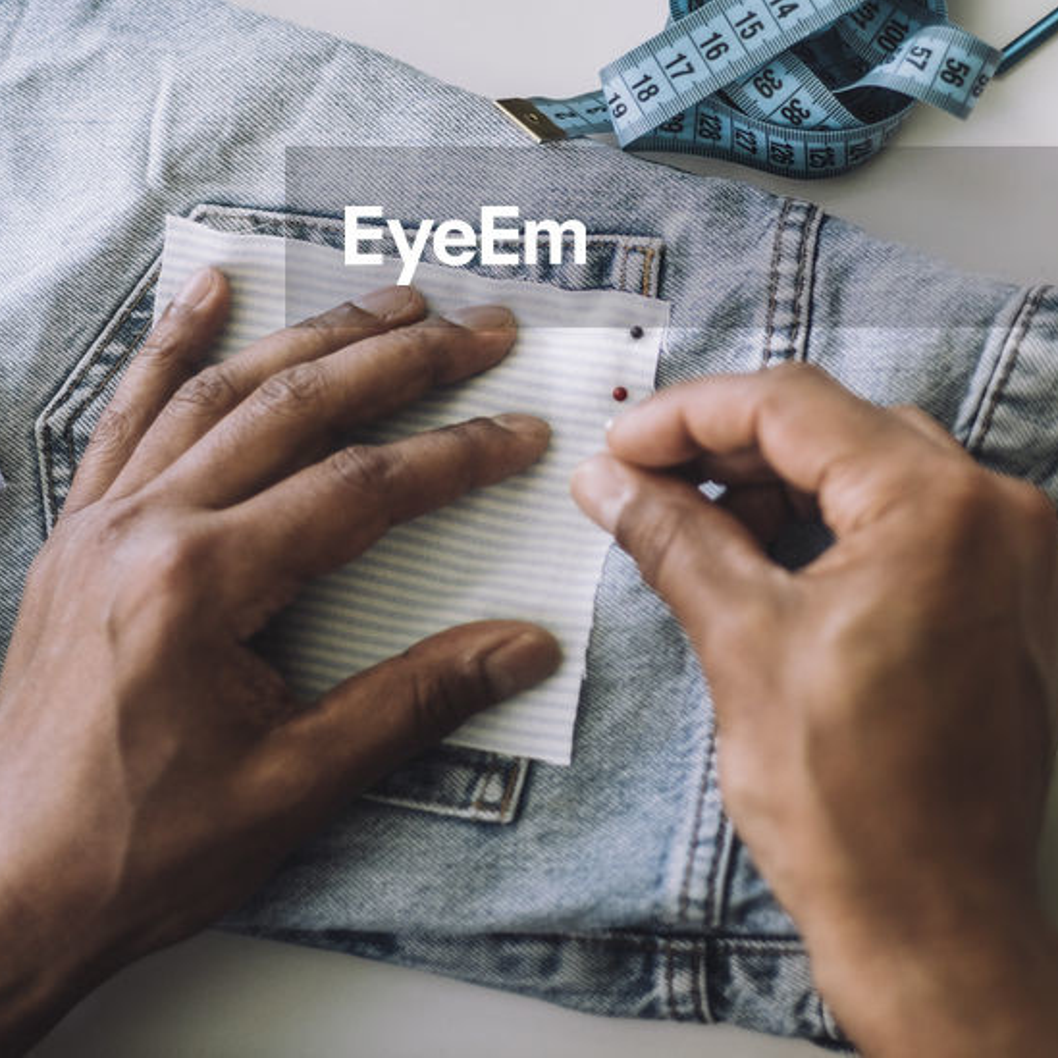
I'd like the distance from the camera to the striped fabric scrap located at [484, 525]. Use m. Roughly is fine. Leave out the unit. 0.65
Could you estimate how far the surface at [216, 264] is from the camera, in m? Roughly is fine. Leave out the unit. 0.67
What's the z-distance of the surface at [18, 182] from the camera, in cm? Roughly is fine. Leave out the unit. 69
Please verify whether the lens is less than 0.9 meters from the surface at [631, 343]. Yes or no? Yes
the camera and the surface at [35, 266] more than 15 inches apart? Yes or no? Yes
